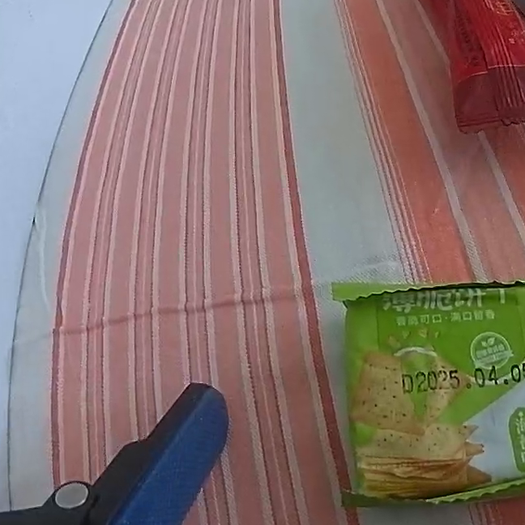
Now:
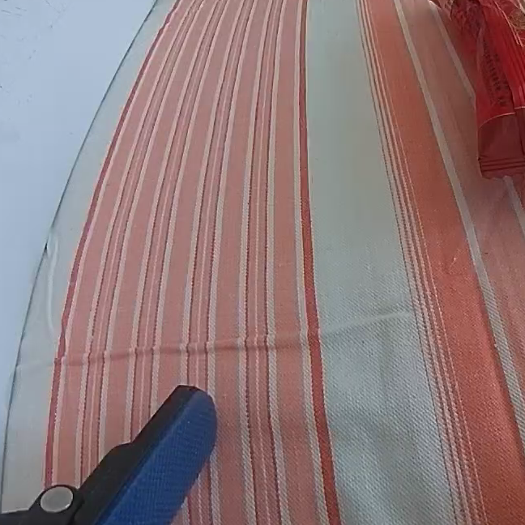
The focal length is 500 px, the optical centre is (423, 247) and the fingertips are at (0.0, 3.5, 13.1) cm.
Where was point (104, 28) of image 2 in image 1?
[79, 1]
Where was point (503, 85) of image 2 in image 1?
[476, 46]
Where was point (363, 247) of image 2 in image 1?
[349, 202]
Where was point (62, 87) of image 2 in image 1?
[42, 61]
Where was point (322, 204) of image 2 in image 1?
[305, 163]
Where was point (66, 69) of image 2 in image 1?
[45, 42]
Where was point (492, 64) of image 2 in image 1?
[464, 27]
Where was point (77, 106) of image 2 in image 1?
[55, 80]
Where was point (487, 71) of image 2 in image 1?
[459, 33]
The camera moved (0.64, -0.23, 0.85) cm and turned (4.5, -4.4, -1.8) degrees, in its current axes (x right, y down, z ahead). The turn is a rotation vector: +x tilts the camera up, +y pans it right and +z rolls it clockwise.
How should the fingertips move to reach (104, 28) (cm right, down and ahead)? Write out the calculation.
In image 1: (79, 1)
Lens distortion: too large to triangulate
Estimated depth ≈ 18.7 cm
Right of the camera ≈ -15.3 cm
Down from the camera ≈ -10.5 cm
From the fingertips = (right, down, depth) − fingertips = (-15.3, -10.5, 18.7) − (0.0, 3.5, 13.1) = (-15.3, -14.0, 5.6) cm
Between the fingers? no
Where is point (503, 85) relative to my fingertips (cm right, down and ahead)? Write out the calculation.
In image 1: (476, 46)
Lens distortion: significant, but it mostly cancels in the depth
With the camera's turn undone = (476, 46) rotated by (-4.5, 4.4, 1.8) degrees = (519, 91)
Parallax in x = 519 − 503 = 16 px
Pixels from centre = 519 − 423 = 96 px
Depth = (focal length × move right − pixels from centre × move ahead) ÷ parallax = (500 × 0.64 − 96 × 0.85) ÷ 16 = (320 − 81.6) ÷ 16 = 238.4 ÷ 16 = 14.9 cm
Right of the camera ≈ 2.5 cm
Down from the camera ≈ -5.1 cm
From the fingertips = (right, down, depth) − fingertips = (2.5, -5.1, 14.9) − (0.0, 3.5, 13.1) = (2.5, -8.6, 1.8) cm
Between the fingers? no
